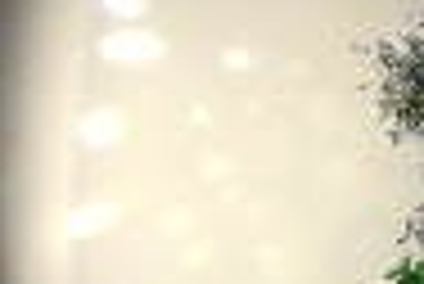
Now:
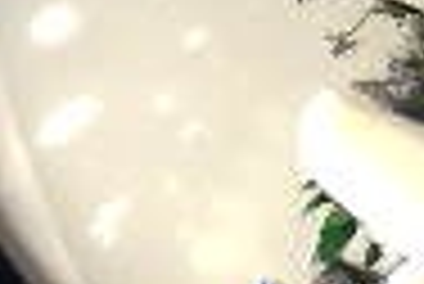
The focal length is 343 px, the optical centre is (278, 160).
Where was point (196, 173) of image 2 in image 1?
[257, 277]
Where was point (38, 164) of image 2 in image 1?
[77, 251]
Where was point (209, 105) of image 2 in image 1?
[287, 218]
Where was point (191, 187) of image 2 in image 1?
out of view
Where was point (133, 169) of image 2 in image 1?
[190, 268]
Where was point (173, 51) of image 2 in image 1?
[266, 170]
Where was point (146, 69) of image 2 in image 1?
[235, 181]
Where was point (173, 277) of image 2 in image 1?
out of view
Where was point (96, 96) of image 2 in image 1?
[175, 197]
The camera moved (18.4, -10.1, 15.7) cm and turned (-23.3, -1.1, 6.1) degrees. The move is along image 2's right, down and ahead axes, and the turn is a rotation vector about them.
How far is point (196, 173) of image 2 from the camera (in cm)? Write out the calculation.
Match in image 1: (257, 277)
Lens distortion: small
Without the rotation = (257, 277) rotated by (23.3, 1.1, -6.1) degrees = (269, 135)
Shift in x = 269 - 196 = 73 px
Pixels from centre = 269 - 278 = -9 px
Depth = (focal length · move right - pixels from centre · move ahead) / shift = (343 · 18.4 - (-9) · 15.7) / 73 = (6311.2 - (-141.3)) / 73 = 6452.5 / 73 = 88.4 cm
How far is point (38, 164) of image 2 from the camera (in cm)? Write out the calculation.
Match in image 1: (77, 251)
Lens distortion: too large to triangulate
Depth by eye ≈ 130.2 cm
